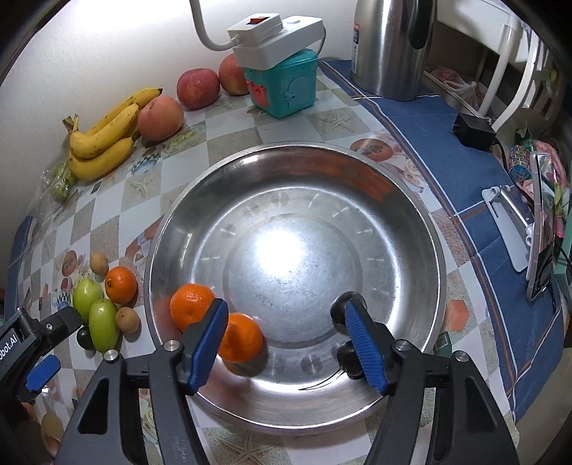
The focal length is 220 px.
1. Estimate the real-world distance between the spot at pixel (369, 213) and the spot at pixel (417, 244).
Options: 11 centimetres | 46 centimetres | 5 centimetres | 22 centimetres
5 centimetres
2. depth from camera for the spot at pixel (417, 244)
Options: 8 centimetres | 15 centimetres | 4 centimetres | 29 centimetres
15 centimetres
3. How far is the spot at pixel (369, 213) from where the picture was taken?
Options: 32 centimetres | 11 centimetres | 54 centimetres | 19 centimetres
19 centimetres
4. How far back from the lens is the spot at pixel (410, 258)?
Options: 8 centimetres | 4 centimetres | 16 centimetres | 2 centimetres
16 centimetres
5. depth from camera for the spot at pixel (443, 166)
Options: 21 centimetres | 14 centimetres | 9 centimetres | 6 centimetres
21 centimetres
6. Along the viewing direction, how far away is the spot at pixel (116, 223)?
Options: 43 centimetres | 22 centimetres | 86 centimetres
22 centimetres
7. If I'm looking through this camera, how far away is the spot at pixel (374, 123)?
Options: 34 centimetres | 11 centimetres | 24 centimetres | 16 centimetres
24 centimetres
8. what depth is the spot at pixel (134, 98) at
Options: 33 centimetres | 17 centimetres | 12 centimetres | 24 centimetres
24 centimetres
